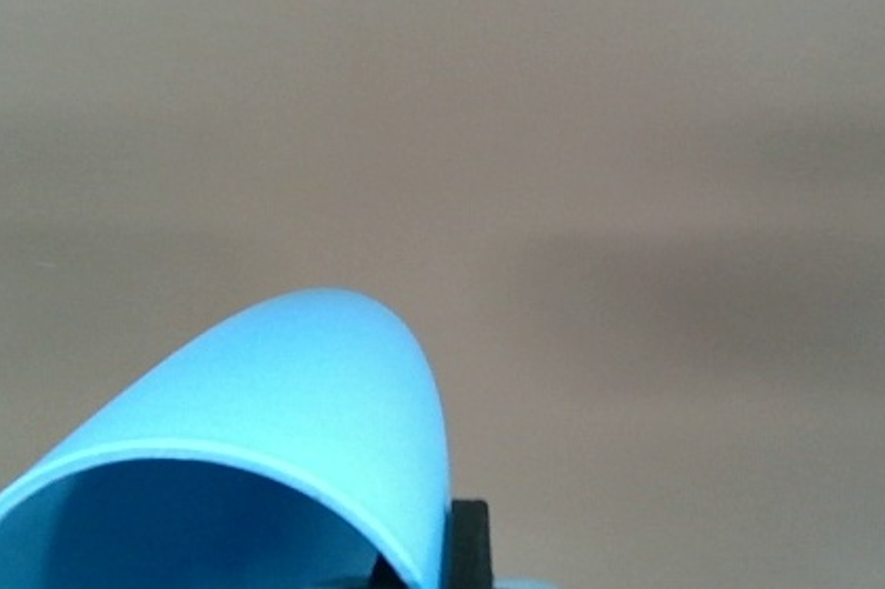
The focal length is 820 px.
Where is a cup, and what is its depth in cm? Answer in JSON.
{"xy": [244, 421], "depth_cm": 12.3}
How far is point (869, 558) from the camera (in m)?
0.475
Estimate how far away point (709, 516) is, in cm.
46.8
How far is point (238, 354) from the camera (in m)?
0.149
